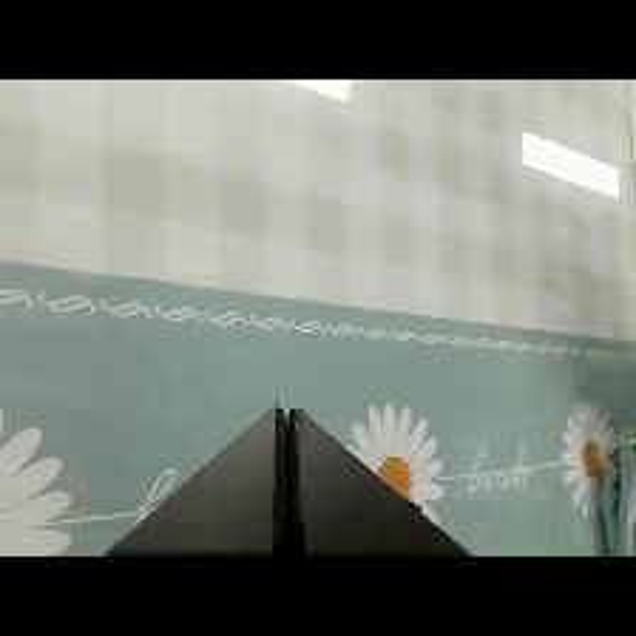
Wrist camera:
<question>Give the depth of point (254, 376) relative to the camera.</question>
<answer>0.447 m</answer>
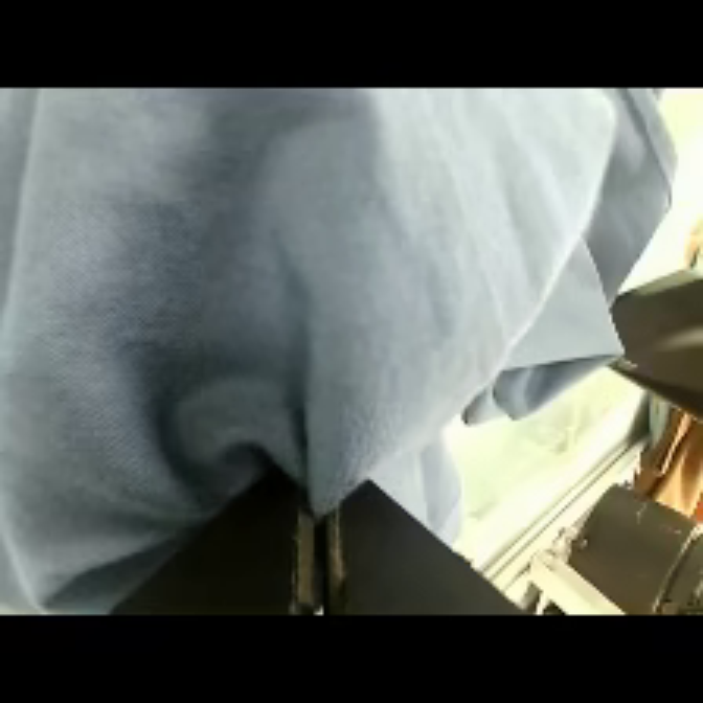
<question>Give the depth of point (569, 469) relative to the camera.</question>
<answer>0.554 m</answer>
